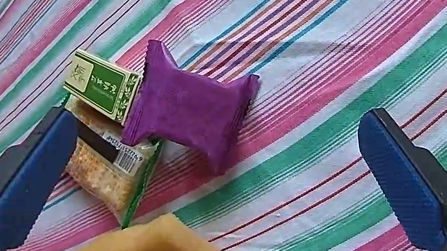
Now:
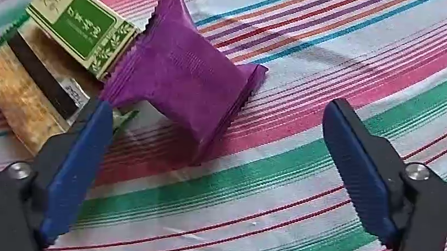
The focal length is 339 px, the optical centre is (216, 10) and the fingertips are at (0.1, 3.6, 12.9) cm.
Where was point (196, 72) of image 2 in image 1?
[184, 102]
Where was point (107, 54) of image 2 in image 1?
[124, 105]
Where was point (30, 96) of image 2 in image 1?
[84, 154]
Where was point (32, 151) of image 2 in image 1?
[96, 194]
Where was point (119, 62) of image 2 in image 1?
[131, 108]
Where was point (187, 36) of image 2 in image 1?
[170, 74]
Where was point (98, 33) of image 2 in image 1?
[115, 90]
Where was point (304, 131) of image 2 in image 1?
[303, 123]
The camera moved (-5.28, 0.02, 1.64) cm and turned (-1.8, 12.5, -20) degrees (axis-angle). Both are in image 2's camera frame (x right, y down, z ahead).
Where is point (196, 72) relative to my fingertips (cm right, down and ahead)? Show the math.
Match in image 1: (184, 102)
Lens distortion: small
Corrected for the turn = (184, 102) rotated by (1.8, -12.5, 20) degrees = (79, 65)
Disparity in x = 79 - 196 = -117 px
Pixels from centre = 79 - 216 = -137 px
Depth = (focal length * move right - pixels from centre * move ahead) / disparity = (339 * (-5.28) - (-137) * 1.64) / (-117) = (-1789.92 - (-224.68)) / (-117) = -1565.24 / (-117) = 13.4 cm
Right of the camera = (x - centre x) * depth / focal length = (196 - 216) * 13.4 / 339 = -0.8 cm
Down from the camera = (y - centre y) * depth / focal length = (72 - 10) * 13.4 / 339 = 2.5 cm
From the fingertips = (right, down, depth) - fingertips = (-0.8, 2.5, 13.4) - (0.1, 3.6, 12.9) = (-0.9, -1.1, 0.5) cm
Between the fingers? maybe
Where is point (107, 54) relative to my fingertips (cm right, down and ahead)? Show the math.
Match in image 1: (124, 105)
Lens distortion: small
Corrected for the turn = (124, 105) rotated by (1.8, -12.5, 20) degrees = (12, 49)
Disparity in x = 12 - 107 = -95 px
Pixels from centre = 12 - 216 = -204 px
Depth = (focal length * move right - pixels from centre * move ahead) / disparity = (339 * (-5.28) - (-204) * 1.64) / (-95) = (-1789.92 - (-334.56)) / (-95) = -1455.36 / (-95) = 15.3 cm
Right of the camera: about -5.2 cm
Down from the camera: about 2.1 cm
From the fingertips = (right, down, depth) - fingertips = (-5.2, 2.1, 15.3) - (0.1, 3.6, 12.9) = (-5.3, -1.5, 2.4) cm
Between the fingers? no
